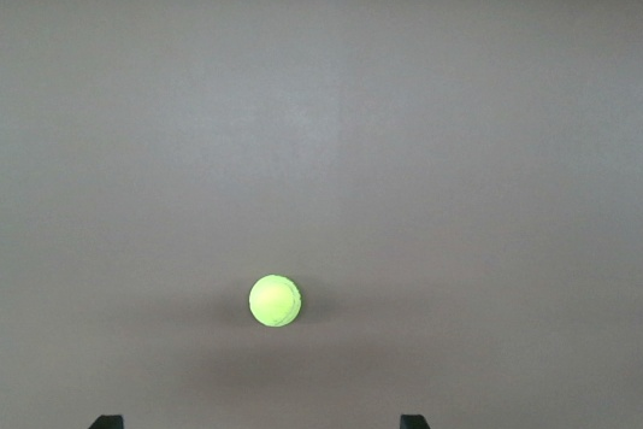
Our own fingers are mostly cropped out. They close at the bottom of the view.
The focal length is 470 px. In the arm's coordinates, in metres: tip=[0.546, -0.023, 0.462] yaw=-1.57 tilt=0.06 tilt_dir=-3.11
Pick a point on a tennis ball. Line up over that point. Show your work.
Tennis ball: at (273, 298)
Going straight down, the gripper lands at: (284, 242)
Error right in the image ≈ -0.014 m
Error up in the image ≈ -0.063 m
Image right, in the arm's axes = (cos(yaw), sin(yaw)) = (cos(-1.57), sin(-1.57)) = (0.001, -1.000)
Image up, in the arm's axes = (-sin(yaw), cos(yaw)) = (1.000, 0.001)
Move = error right × image right + error up × image up = -0.014 × (0.001, -1.000) + (-0.063) × (1.000, 0.001) = (-0.063, 0.014) m
Target = tip + move = (0.546, -0.023) + (-0.063, 0.014) = (0.483, -0.009) m
Distance to move = √((-0.063)² + 0.014²) = 0.065 m
Lined up before moving (within 0.02 m)? 0.065 ≥ 0.02, so no
